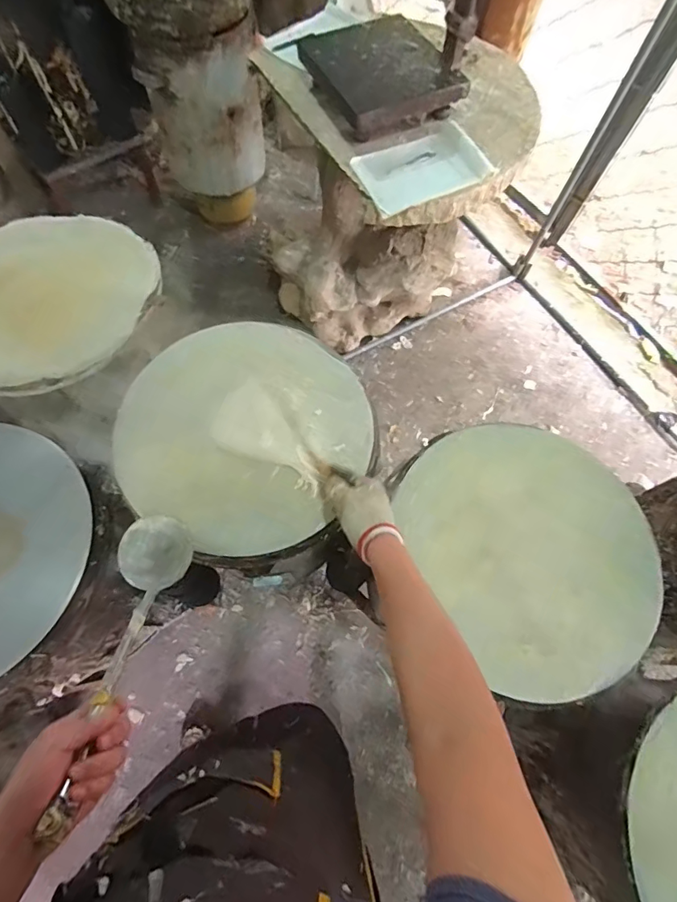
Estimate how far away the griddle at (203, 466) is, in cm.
69.8
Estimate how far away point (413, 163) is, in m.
1.075
